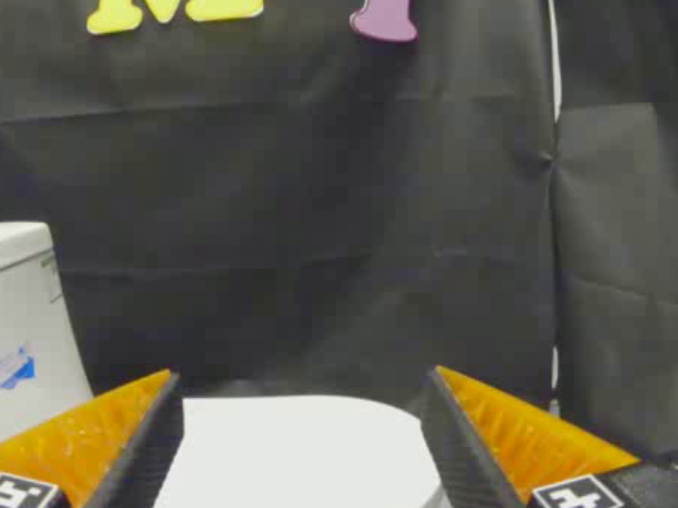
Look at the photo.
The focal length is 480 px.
- sensor-to-black cloth wall at pixel (241, 171) distance: 1015 millimeters.
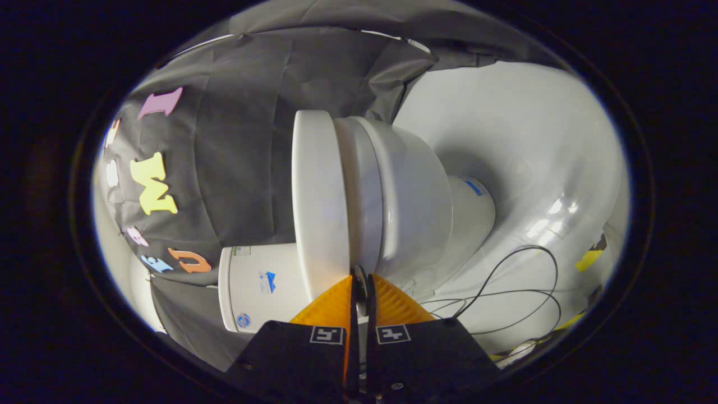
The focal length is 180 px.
- sensor-to-toilet tank at pixel (256, 286) distance: 407 millimeters.
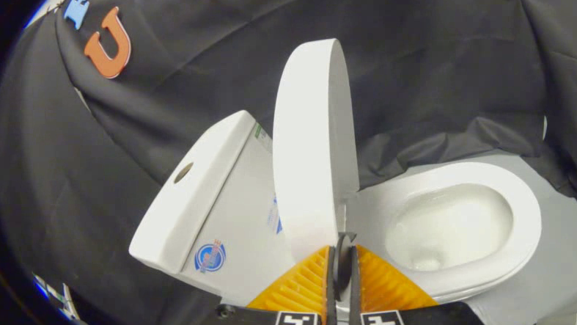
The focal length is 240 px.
- sensor-to-raised lid at pixel (309, 144) distance: 132 millimeters.
